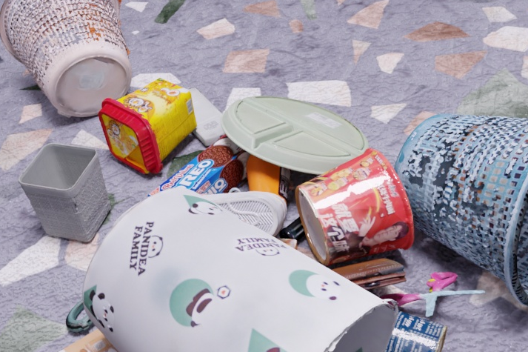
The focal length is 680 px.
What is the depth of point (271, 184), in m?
0.93
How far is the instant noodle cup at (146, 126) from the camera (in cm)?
107.3
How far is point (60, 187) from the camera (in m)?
0.94
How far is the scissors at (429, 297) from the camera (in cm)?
80.0
